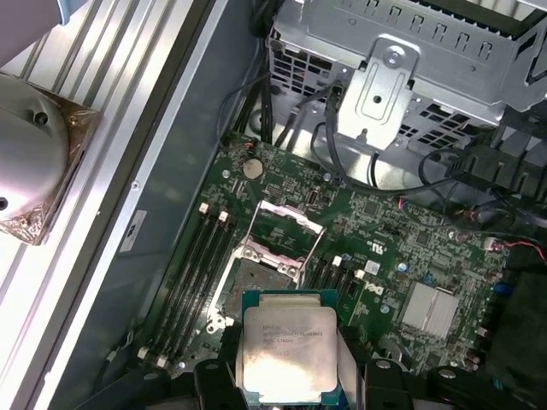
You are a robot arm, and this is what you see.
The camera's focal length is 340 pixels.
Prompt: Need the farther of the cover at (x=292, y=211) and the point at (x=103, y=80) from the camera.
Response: point at (x=103, y=80)

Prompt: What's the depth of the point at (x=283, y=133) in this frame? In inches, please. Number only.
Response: 14.0

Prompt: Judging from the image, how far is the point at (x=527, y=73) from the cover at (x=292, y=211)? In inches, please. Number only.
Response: 7.6

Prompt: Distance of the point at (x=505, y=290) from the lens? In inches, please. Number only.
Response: 12.6

